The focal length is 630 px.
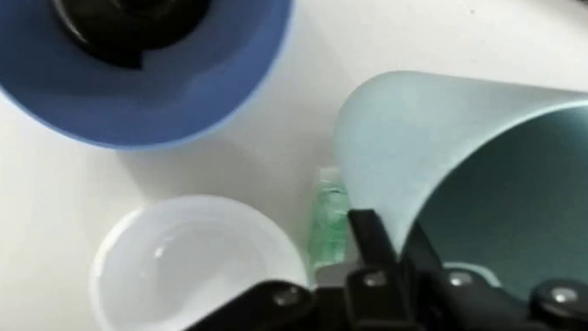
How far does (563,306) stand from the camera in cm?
11.9

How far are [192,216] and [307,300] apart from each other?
11.18 inches

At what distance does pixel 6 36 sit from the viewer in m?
0.333

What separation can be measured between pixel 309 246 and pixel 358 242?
0.271 m

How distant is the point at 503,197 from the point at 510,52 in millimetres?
187

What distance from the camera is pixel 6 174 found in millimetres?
401

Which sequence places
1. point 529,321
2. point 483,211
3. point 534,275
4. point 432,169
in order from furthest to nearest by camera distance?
1. point 483,211
2. point 534,275
3. point 432,169
4. point 529,321

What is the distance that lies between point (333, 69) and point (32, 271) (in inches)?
9.56

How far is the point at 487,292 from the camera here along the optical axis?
4.90 inches

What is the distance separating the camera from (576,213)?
201mm

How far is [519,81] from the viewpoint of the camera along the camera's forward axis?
39.4 centimetres

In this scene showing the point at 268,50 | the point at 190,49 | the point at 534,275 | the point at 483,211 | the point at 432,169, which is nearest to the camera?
the point at 432,169

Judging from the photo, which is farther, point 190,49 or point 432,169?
point 190,49

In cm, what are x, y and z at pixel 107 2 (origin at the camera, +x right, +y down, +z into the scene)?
(-10.2, -9.0, 34.4)

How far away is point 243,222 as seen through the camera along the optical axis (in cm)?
39.5

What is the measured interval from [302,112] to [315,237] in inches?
3.23

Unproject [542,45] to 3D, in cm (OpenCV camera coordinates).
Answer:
(14.9, -7.2, 38.8)

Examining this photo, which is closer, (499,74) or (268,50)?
(268,50)

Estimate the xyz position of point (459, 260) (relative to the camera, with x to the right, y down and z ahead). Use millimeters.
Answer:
(60, 35, 232)

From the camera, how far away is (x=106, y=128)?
1.107ft

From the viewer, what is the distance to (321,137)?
39.9 cm

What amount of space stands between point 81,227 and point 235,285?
11.0cm

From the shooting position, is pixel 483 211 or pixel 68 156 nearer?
pixel 483 211
